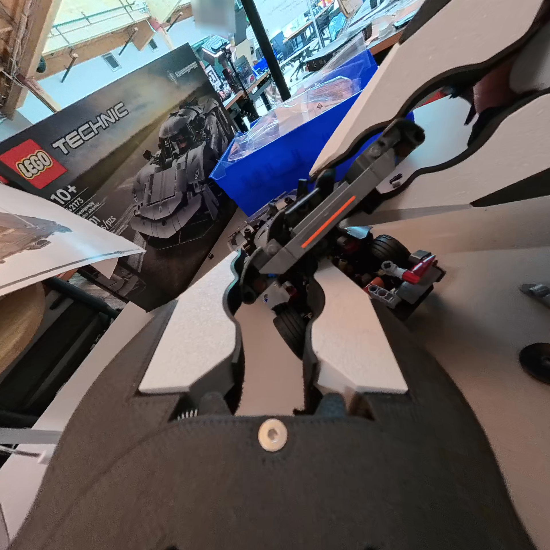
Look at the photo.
Tell me the distance from the camera to the point at (386, 49). Answer in a sentence. I'd say 1.081 meters.
How far from the camera would you say the point at (423, 232) is? Tell me briefly. Depth: 0.230 meters.
which is nearer, the point at (200, 88) or the point at (176, 541)
Answer in a sentence. That would be the point at (176, 541).
Find the distance between the point at (483, 302) and the point at (423, 232). Tell me briefly. About 0.089 meters.
How far is the point at (475, 241) away from the point at (386, 49)? Tell me briefly. About 1.400 meters, straight-line.
